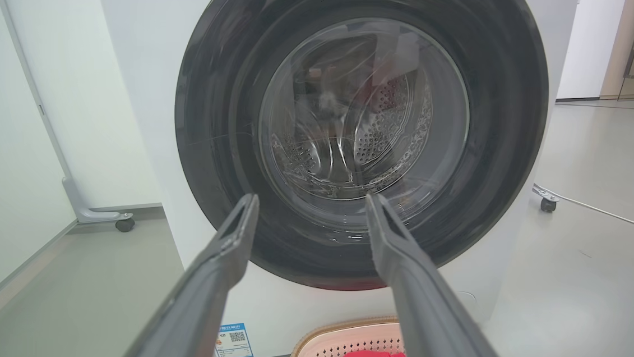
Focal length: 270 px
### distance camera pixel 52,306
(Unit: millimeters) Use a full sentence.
Measured from the camera, pixel 52,306 is 687 millimeters away.

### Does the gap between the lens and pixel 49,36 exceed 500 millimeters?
Yes

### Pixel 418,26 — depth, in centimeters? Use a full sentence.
In this image, the depth of pixel 418,26 is roughly 33.3 centimeters.

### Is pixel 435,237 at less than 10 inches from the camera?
No

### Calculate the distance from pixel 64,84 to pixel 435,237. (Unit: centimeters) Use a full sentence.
Between pixel 64,84 and pixel 435,237, the distance is 109.4 centimeters.

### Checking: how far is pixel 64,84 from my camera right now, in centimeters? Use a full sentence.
Looking through the camera, pixel 64,84 is about 79.5 centimeters away.

